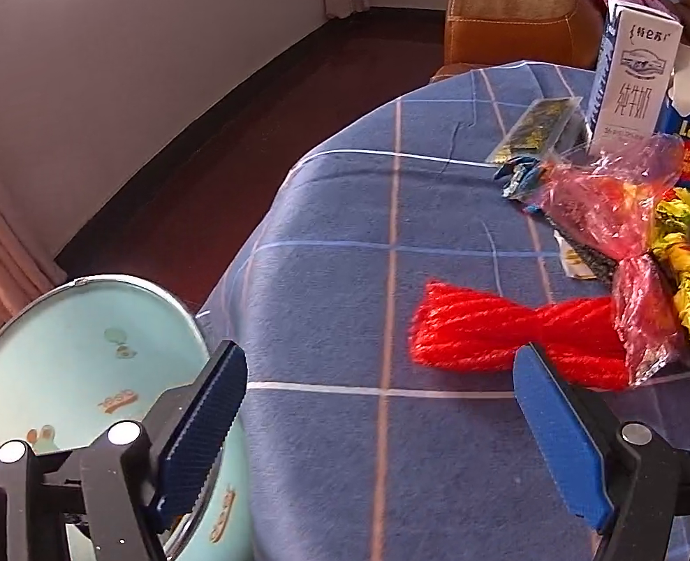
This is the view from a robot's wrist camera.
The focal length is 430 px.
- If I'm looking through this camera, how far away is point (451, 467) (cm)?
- roughly 16.6 cm
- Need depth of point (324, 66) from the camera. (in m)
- roughly 1.988 m
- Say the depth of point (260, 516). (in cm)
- roughly 16.8 cm
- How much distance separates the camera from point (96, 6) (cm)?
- roughly 89.4 cm
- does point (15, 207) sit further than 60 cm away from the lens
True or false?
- true
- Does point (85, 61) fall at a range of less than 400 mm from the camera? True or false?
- false
